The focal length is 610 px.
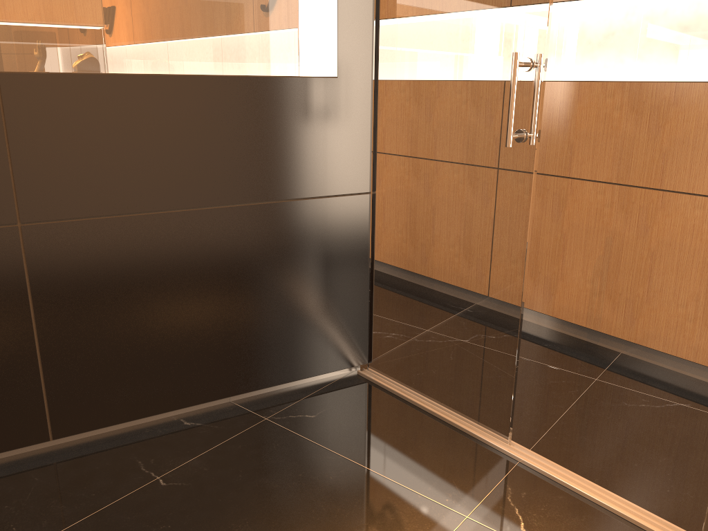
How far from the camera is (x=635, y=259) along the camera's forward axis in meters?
3.20

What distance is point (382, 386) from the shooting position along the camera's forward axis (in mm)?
3000

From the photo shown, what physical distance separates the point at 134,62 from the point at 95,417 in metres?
1.41

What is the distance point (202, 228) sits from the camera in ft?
8.27

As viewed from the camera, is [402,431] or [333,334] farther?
[333,334]

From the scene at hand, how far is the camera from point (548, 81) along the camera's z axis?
3.40 m

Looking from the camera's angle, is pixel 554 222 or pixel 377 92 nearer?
pixel 377 92

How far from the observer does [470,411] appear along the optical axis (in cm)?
263

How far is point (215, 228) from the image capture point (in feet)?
8.36

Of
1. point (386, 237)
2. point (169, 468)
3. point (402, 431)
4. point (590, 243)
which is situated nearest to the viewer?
point (169, 468)

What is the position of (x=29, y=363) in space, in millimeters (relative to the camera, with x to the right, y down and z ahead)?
(-1228, 370, 2319)

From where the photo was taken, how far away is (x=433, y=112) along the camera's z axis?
2.49 m

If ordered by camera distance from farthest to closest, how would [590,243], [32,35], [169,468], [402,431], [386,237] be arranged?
[590,243], [386,237], [402,431], [169,468], [32,35]

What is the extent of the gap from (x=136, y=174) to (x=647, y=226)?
8.07 feet

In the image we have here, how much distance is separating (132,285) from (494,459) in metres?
1.60

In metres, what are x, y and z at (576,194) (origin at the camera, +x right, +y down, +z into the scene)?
(1.23, -0.39, 3.39)

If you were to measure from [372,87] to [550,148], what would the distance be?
1266 millimetres

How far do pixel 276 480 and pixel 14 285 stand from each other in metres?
1.20

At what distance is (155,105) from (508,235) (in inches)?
55.9

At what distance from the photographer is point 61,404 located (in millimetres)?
2417

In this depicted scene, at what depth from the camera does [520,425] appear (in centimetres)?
268

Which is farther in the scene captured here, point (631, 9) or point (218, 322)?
point (631, 9)

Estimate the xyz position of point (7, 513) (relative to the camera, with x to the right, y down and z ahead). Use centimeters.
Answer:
(-119, 85, 210)
